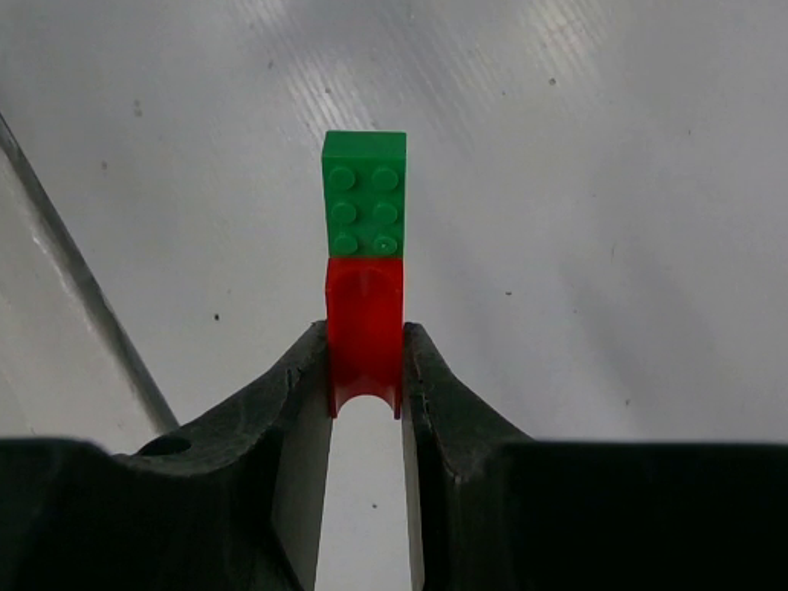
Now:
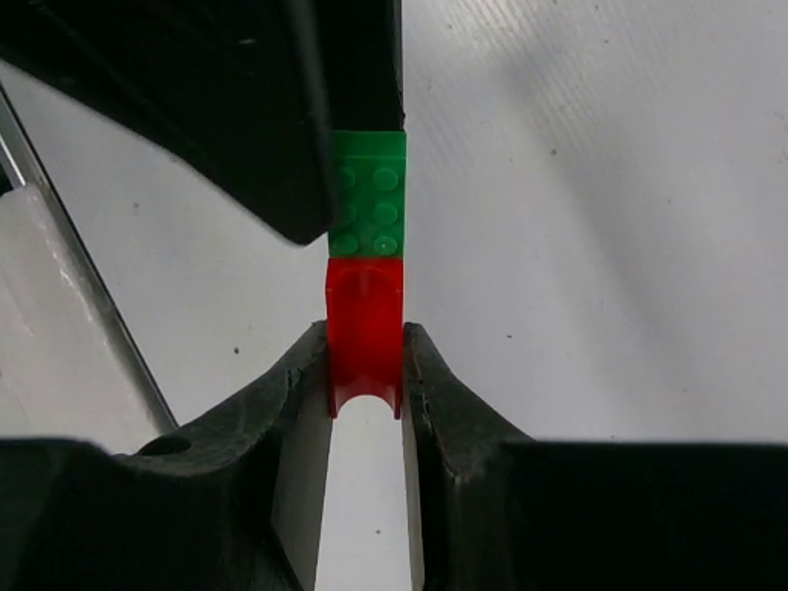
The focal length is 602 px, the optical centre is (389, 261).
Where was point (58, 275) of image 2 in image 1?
[31, 243]
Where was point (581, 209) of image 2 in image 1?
[585, 147]
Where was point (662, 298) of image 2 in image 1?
[681, 245]
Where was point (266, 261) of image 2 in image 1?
[242, 220]
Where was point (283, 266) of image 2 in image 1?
[259, 226]
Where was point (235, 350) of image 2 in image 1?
[215, 316]
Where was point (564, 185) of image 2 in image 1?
[565, 119]
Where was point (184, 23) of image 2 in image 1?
moved
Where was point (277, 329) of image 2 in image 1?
[257, 292]
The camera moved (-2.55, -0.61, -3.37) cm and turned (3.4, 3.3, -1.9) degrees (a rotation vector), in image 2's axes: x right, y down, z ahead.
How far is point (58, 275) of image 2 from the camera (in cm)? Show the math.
In image 1: (31, 243)
Lens distortion: small
Corrected for the turn = (31, 243) rotated by (-3.4, -3.3, 1.9) degrees = (-17, 266)
Shift in x = -17 - 58 = -75 px
Pixels from centre = -17 - 389 = -406 px
Depth = (focal length * move right - pixels from centre * move ahead) / shift = (602 * (-2.55) - (-406) * (-3.37)) / (-75) = (-1535.1 - 1368.22) / (-75) = -2903.32 / (-75) = 38.7 cm
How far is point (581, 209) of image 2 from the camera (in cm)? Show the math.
In image 1: (585, 147)
Lens distortion: small
Corrected for the turn = (585, 147) rotated by (-3.4, -3.3, 1.9) degrees = (549, 191)
Shift in x = 549 - 581 = -32 px
Pixels from centre = 549 - 389 = 160 px
Depth = (focal length * move right - pixels from centre * move ahead) / shift = (602 * (-2.55) - 160 * (-3.37)) / (-32) = (-1535.1 - (-539.2)) / (-32) = -995.9 / (-32) = 31.1 cm
